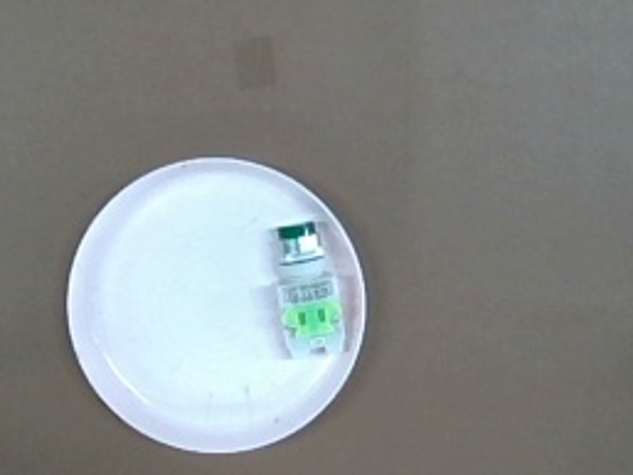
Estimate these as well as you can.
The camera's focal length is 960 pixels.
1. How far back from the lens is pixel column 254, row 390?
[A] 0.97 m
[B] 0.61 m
B
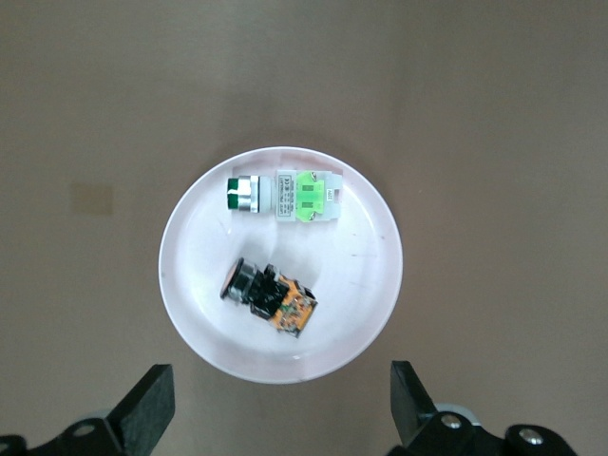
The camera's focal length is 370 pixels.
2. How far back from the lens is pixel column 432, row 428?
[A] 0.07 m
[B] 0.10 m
B
